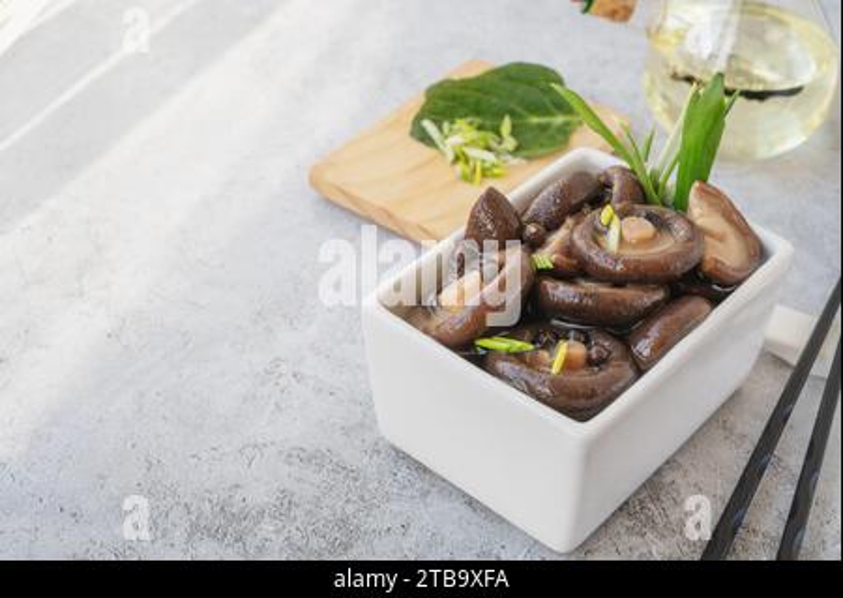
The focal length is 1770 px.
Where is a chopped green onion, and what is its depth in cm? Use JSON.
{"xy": [474, 147], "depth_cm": 72.2}
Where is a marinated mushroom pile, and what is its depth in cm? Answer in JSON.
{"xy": [585, 284], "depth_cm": 56.4}
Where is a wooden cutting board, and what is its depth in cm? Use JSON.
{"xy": [420, 173], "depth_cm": 72.0}
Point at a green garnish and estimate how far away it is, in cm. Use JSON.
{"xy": [677, 149], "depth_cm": 63.0}
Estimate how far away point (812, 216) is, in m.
0.725
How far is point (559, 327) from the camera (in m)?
0.562
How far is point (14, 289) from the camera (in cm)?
67.4
